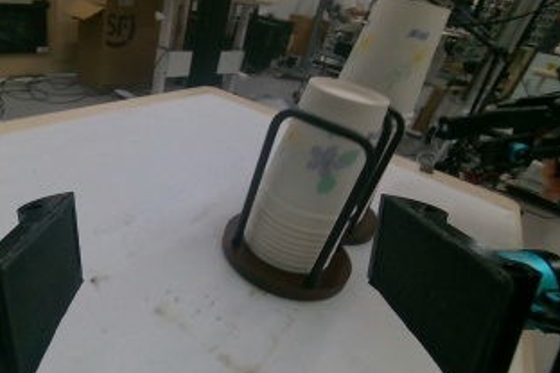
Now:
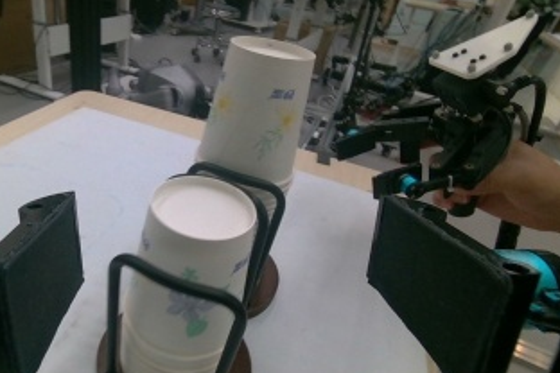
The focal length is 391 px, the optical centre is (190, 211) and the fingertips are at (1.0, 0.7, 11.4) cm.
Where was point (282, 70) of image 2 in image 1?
[421, 15]
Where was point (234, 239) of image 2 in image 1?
[374, 106]
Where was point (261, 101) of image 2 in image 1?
[399, 39]
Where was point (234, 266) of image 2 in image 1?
[368, 132]
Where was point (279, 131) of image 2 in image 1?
[409, 67]
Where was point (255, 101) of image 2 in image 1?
[394, 39]
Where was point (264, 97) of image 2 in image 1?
[402, 36]
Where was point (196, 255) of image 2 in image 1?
[344, 114]
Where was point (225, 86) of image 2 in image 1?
[369, 29]
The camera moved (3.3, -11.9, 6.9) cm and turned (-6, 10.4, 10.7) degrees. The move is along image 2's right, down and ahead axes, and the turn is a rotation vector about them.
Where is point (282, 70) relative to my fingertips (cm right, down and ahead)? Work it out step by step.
Same point in image 1: (421, 15)
Lens distortion: small
Without the rotation = (421, 15) rotated by (6, -10.4, -10.7) degrees = (303, -54)
Shift in y = -54 − 70 = -124 px
Pixels from centre = -54 − 211 = -265 px
Depth = (focal length × move down − pixels from centre × move ahead) / shift = (391 × (-11.9) − (-265) × 6.9) / (-124) = (-4652.9 − (-1828.5)) / (-124) = -2824.4 / (-124) = 22.8 cm
Right of the camera = (x − centre x) × depth / focal length = (282 − 190) × 22.8 / 391 = 5.4 cm
Down from the camera = (y − centre y) × depth / focal length = (70 − 211) × 22.8 / 391 = -8.2 cm
From the fingertips = (right, down, depth) − fingertips = (5.4, -8.2, 22.8) − (1.0, 0.7, 11.4) = (4.4, -8.9, 11.4) cm
Between the fingers? no
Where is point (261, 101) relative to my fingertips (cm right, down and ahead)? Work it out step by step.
Same point in image 1: (399, 39)
Lens distortion: small
Without the rotation = (399, 39) rotated by (6, -10.4, -10.7) degrees = (287, -28)
Shift in y = -28 − 101 = -129 px
Pixels from centre = -28 − 211 = -239 px
Depth = (focal length × move down − pixels from centre × move ahead) / shift = (391 × (-11.9) − (-239) × 6.9) / (-129) = (-4652.9 − (-1649.1)) / (-129) = -3003.8 / (-129) = 23.3 cm
Right of the camera = (x − centre x) × depth / focal length = (261 − 190) × 23.3 / 391 = 4.2 cm
Down from the camera = (y − centre y) × depth / focal length = (101 − 211) × 23.3 / 391 = -6.6 cm
From the fingertips = (right, down, depth) − fingertips = (4.2, -6.6, 23.3) − (1.0, 0.7, 11.4) = (3.2, -7.3, 11.9) cm
Between the fingers? no
